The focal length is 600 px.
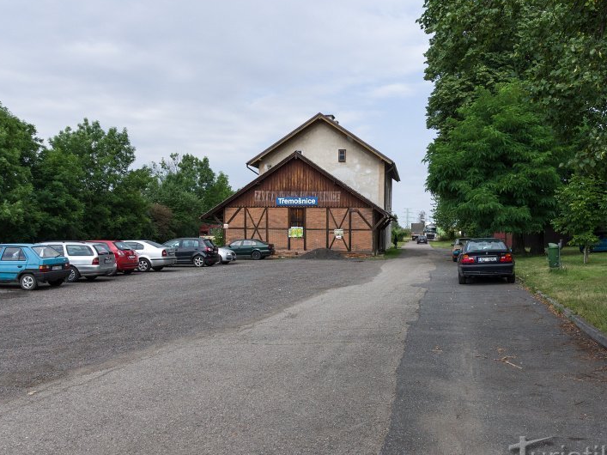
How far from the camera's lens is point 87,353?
8.27 m

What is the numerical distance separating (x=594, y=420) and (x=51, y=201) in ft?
133

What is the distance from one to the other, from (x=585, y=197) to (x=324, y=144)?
2721cm

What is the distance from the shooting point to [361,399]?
5.73 metres

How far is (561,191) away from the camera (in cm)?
2827

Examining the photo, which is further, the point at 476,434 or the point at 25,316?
the point at 25,316

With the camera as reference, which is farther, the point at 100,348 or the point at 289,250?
the point at 289,250

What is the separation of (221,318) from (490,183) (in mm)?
25684

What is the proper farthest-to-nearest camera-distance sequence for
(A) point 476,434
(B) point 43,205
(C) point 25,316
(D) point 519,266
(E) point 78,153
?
(E) point 78,153
(B) point 43,205
(D) point 519,266
(C) point 25,316
(A) point 476,434

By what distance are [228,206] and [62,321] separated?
33.0m

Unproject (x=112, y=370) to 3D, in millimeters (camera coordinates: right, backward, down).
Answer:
(-2260, -7144, 1701)

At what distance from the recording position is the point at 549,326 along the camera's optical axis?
34.3 ft

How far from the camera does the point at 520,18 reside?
1052cm

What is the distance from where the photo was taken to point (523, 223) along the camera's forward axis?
33.8m

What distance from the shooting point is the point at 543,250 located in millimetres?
40456

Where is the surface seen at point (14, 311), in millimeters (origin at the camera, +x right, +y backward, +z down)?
(-6325, -13282, 1840)

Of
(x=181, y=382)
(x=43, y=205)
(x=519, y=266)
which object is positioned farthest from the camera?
(x=43, y=205)

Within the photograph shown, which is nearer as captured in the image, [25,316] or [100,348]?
[100,348]

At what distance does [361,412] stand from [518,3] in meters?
7.90

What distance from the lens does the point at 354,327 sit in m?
10.3

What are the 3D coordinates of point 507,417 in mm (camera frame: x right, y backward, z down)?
(1793, -5151, 1669)

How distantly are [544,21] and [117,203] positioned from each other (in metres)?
49.2

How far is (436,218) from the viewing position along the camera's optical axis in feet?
145
